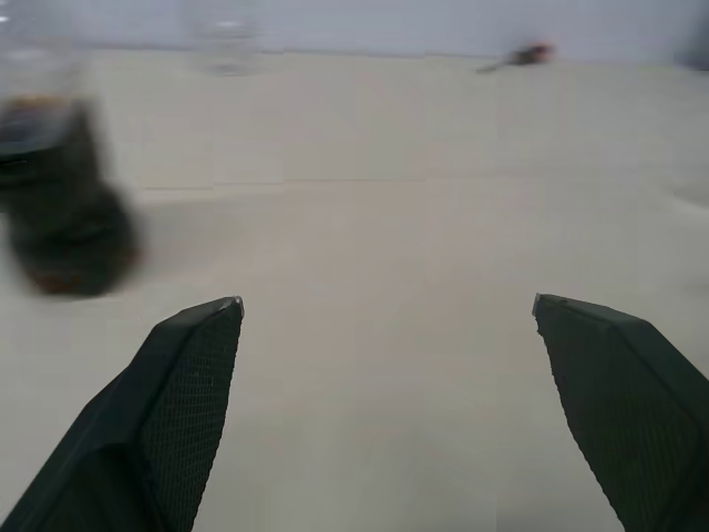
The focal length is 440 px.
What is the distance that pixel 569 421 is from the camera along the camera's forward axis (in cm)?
8.6

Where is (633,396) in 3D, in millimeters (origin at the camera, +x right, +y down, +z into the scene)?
(44, 20, 68)

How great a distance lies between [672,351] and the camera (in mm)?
68

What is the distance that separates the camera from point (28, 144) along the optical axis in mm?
166

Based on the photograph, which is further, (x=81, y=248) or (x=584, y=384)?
(x=81, y=248)

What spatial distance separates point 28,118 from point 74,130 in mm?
18

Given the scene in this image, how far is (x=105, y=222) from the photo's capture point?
0.204 meters

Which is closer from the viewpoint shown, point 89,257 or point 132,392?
point 132,392

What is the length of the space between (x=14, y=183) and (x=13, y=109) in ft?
0.111

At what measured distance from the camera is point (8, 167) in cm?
16.6

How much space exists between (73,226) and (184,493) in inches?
6.67

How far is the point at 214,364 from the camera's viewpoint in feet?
0.271

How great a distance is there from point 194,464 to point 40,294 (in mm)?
192

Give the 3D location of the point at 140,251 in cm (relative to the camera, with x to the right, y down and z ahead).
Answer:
(-12.0, -0.9, 24.2)

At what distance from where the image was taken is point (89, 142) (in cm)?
18.7

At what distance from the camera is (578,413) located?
0.082 meters

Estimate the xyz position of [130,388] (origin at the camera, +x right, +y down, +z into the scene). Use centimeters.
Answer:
(-3.2, 1.7, 6.2)

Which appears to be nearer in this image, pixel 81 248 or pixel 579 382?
pixel 579 382

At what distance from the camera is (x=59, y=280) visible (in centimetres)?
20.9

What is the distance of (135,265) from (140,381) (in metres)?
0.192
